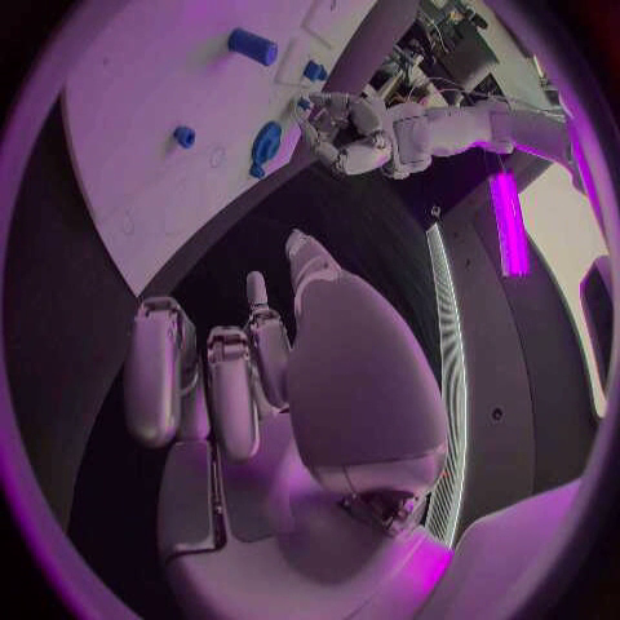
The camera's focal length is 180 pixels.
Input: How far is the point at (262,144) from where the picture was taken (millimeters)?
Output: 206 millimeters
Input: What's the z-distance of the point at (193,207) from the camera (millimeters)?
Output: 175 millimeters
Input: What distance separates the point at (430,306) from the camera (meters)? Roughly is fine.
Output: 1.72 meters
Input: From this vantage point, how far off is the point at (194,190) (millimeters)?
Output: 159 millimeters
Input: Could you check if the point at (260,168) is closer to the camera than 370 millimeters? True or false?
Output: true
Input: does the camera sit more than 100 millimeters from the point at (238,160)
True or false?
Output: true
